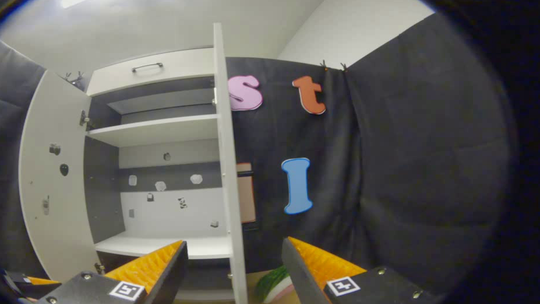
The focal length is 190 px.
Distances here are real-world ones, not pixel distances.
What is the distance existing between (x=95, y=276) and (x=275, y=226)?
2.984 feet

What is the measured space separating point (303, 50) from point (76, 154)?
7.074 ft

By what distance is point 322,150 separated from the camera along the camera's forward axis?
3.336ft

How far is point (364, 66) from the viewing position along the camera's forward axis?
3.240 feet

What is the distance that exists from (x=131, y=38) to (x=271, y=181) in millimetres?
2213

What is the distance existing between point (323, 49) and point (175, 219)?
186.2 centimetres

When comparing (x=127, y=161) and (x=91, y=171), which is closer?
(x=91, y=171)

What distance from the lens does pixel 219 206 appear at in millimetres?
733

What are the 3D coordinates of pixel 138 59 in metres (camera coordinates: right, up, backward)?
(-0.440, 0.398, -0.469)

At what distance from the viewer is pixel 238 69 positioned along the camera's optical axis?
0.946 m

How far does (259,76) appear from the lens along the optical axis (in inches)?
38.19

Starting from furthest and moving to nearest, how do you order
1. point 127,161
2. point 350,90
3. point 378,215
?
point 350,90
point 378,215
point 127,161

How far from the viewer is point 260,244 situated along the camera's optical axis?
832 millimetres

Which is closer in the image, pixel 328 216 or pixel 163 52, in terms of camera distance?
pixel 163 52

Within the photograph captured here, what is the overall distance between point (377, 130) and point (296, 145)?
1.665 feet

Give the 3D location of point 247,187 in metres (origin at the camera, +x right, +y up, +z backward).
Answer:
(-0.102, -0.183, -0.842)

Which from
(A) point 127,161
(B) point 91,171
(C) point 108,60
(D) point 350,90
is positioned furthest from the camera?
(C) point 108,60

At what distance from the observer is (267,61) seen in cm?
101.8

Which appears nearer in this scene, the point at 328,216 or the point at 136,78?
the point at 136,78

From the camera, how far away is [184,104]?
0.702 m

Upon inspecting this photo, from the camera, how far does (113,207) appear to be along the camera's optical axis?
1.700 feet

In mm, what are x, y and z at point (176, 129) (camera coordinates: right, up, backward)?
(-300, 87, -550)

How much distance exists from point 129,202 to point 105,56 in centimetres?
219.0
